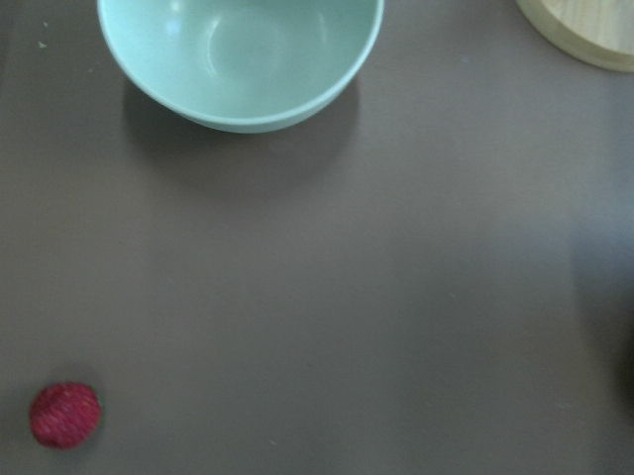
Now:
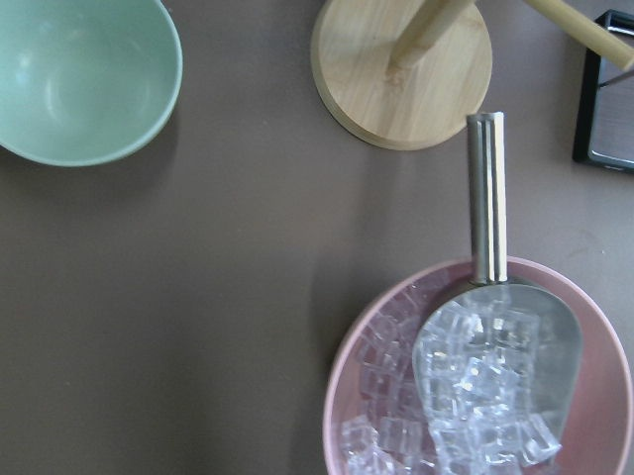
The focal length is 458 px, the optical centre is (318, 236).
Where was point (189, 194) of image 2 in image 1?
[386, 165]
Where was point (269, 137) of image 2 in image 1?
[475, 78]
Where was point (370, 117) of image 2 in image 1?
[606, 30]
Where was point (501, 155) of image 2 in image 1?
out of view
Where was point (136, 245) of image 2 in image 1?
[328, 241]
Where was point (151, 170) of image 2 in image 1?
[332, 142]
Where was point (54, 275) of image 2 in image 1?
[230, 294]
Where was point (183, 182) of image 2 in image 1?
[376, 151]
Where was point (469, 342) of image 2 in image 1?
out of view
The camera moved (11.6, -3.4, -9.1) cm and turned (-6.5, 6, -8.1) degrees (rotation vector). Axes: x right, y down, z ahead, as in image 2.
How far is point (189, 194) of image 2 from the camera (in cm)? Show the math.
In image 1: (386, 165)
Lens distortion: small
With the camera's turn undone = (386, 165) rotated by (6.5, -6, 8.1) degrees = (352, 119)
Disparity in x = 352 − 189 = 163 px
Pixels from centre = 352 − 318 = 34 px
Depth = (focal length × move right − pixels from centre × move ahead) ÷ disparity = (458 × 11.6 − 34 × (-9.1)) ÷ 163 = (5312.8 − (-309.4)) ÷ 163 = 5622.2 ÷ 163 = 34.5 cm
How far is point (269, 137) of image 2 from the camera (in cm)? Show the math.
In image 1: (475, 78)
Lens distortion: small
With the camera's turn undone = (475, 78) rotated by (6.5, -6, 8.1) degrees = (453, 45)
Disparity in x = 453 − 269 = 184 px
Pixels from centre = 453 − 318 = 135 px
Depth = (focal length × move right − pixels from centre × move ahead) ÷ disparity = (458 × 11.6 − 135 × (-9.1)) ÷ 184 = (5312.8 − (-1228.5)) ÷ 184 = 6541.3 ÷ 184 = 35.6 cm
